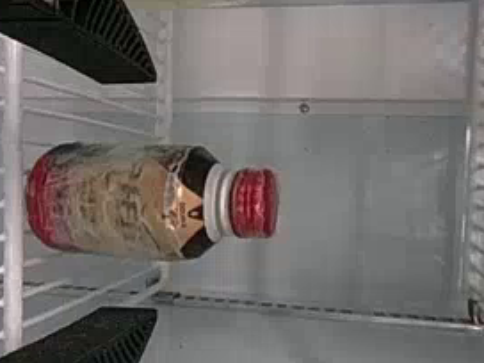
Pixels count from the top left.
[request] 0.045 m of clearance, enough for the bottle at (127, 201)?
[reply] no
[request] Estimate the actual length of the bottle at (127, 201). Answer in m.
[reply] 0.131
[request] Work out how far the bottle at (127, 201) is from the camera's viewpoint. Answer in m.
[reply] 0.190
